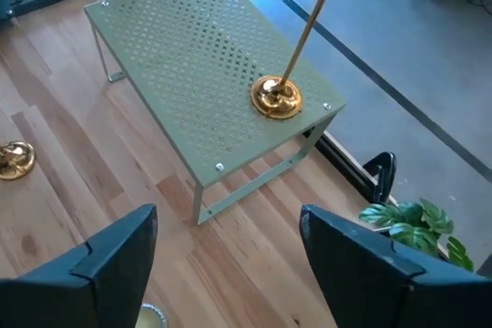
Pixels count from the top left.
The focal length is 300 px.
Q: I need to point straight at the potted plant. How much left/right, how much up/down? Give it in inches. A rough figure will do. Use a full sentence.
A: To point right at the potted plant, I need to shift 10 inches to the right and 6 inches down.
Q: depth of the potted plant
Give it in inches. A rough figure will do. Answer in a sentence.
A: The distance from the camera to the potted plant comes out to 14 inches.
